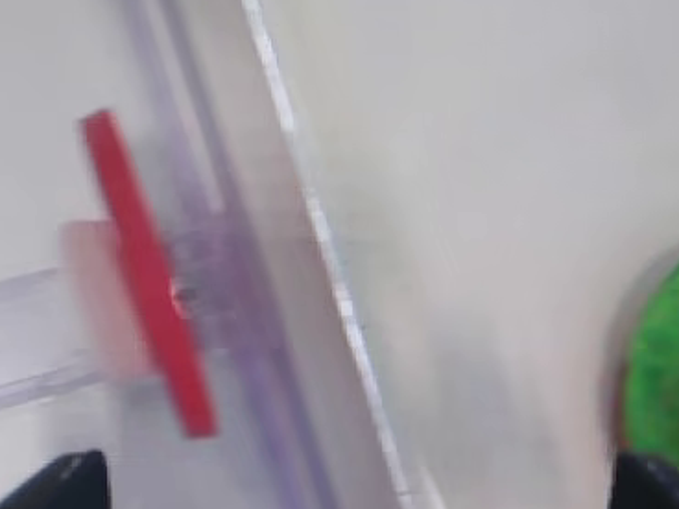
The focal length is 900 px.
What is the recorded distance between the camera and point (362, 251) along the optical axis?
276mm

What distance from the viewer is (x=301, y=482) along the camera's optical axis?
0.872 ft

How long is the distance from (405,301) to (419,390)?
0.090 feet

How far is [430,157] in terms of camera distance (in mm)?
283

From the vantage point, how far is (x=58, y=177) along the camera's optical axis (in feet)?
0.852

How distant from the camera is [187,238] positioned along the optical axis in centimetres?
26.6

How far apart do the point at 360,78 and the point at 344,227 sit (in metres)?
0.047

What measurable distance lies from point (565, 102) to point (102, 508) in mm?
222

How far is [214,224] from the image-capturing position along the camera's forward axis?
268 millimetres

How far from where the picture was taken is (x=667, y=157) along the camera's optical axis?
0.299 m

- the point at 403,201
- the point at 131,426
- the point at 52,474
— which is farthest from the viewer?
the point at 403,201

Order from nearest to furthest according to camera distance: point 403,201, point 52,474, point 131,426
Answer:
1. point 52,474
2. point 131,426
3. point 403,201

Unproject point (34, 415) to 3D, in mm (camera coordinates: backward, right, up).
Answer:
(-253, -85, -45)

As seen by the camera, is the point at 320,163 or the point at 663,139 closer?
the point at 320,163

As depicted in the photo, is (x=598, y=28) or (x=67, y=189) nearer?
(x=67, y=189)

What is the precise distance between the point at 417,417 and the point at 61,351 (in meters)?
0.106

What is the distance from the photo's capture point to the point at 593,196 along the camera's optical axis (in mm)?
292

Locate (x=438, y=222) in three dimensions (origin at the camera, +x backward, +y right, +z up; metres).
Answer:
(-0.282, 0.031, 0.010)

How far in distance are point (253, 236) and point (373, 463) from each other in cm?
7.7

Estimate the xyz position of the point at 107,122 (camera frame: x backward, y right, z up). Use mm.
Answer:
(-200, -51, 29)

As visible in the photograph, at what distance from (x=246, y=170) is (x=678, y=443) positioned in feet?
0.500

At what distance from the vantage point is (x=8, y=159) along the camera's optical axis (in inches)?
10.14

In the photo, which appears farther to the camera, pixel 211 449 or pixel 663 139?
pixel 663 139
